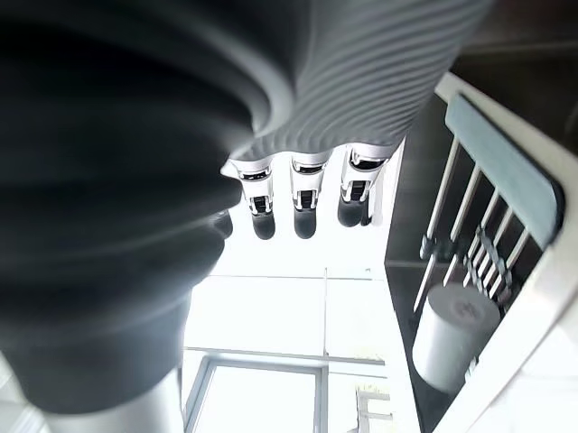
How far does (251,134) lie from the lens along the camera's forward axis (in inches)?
2.77

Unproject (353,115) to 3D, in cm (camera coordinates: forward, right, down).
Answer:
(8.4, 2.3, -3.4)

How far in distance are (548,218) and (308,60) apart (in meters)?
0.15

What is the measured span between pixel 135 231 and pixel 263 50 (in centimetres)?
4.2

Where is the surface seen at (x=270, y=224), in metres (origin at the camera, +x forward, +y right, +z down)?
(0.183, -0.003, -0.004)

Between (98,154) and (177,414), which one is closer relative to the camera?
(98,154)

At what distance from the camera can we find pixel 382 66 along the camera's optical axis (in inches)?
2.72

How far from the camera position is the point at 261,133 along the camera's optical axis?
76 millimetres

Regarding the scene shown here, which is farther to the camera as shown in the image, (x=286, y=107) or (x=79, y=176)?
(x=286, y=107)

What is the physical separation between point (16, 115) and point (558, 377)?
229 mm

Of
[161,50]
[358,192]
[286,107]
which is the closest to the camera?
[161,50]

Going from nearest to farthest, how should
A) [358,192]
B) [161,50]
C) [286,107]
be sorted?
1. [161,50]
2. [286,107]
3. [358,192]

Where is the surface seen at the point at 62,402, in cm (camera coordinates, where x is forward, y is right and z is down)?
(5.8, -4.4, 3.5)

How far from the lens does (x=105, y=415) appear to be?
0.06 m

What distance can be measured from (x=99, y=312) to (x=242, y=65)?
5.4 cm

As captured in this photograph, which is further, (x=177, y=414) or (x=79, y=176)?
(x=177, y=414)

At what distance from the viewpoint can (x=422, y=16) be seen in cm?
5.8

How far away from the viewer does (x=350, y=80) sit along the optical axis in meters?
0.07

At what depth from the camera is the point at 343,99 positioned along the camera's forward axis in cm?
7.7

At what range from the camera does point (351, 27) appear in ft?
0.20

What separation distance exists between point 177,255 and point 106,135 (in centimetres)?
2.7

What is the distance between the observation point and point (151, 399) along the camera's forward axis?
67 mm
